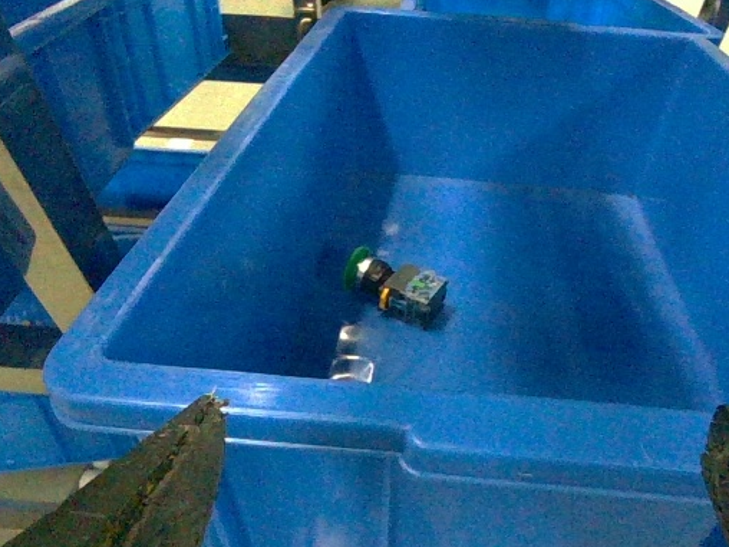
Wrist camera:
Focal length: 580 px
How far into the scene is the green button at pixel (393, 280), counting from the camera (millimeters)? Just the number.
441
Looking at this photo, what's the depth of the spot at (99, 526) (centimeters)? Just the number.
7
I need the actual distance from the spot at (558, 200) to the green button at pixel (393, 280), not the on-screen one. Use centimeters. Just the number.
25
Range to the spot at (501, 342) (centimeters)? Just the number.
43
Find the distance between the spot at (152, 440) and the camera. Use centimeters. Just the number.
9
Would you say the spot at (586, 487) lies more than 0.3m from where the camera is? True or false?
false
